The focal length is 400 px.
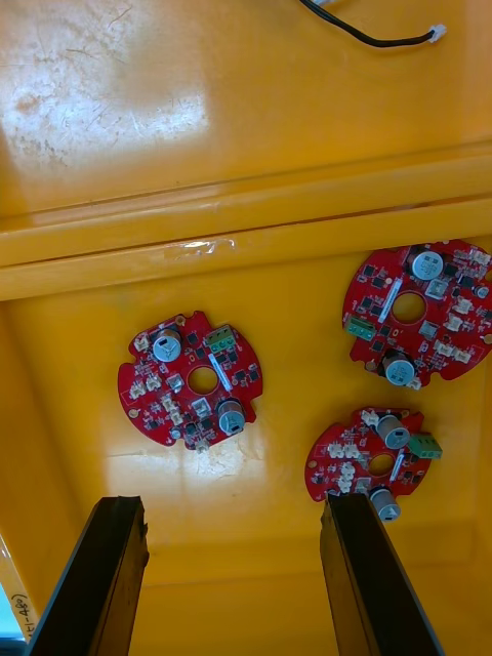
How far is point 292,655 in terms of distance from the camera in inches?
10.93

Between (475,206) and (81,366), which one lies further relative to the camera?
(81,366)

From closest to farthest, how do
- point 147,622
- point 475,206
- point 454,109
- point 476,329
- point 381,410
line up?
point 475,206 → point 454,109 → point 476,329 → point 381,410 → point 147,622

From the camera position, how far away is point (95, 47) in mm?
204

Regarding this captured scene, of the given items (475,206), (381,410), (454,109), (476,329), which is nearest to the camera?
(475,206)

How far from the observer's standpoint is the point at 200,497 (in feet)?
0.981

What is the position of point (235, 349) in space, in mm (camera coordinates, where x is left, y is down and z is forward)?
(1, 19, 253)

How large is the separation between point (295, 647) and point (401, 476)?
142mm

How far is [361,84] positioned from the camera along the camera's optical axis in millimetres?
206

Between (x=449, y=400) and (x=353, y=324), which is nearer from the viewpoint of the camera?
(x=353, y=324)

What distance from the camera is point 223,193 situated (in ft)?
0.579

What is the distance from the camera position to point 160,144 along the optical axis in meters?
0.219

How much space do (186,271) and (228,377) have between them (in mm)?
101

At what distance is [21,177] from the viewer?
0.746ft

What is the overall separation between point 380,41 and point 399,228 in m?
0.102

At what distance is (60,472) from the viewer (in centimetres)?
29.1

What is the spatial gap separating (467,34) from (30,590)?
0.393 meters

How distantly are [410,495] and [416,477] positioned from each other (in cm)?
2.1

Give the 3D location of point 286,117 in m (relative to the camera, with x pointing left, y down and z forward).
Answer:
(-0.027, -0.106, 0.212)

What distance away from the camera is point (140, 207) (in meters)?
0.184

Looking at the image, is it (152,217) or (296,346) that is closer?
(152,217)

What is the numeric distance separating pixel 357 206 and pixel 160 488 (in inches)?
9.52

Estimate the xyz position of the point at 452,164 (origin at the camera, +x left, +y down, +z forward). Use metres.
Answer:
(-0.085, -0.060, 0.157)
